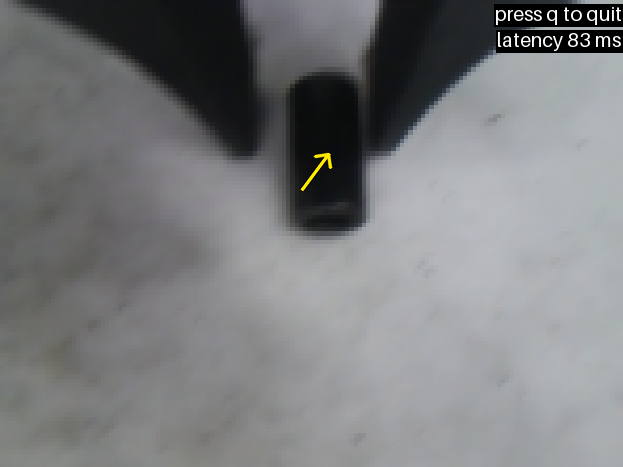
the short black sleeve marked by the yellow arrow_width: 1.7 cm
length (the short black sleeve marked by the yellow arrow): 3.8 cm
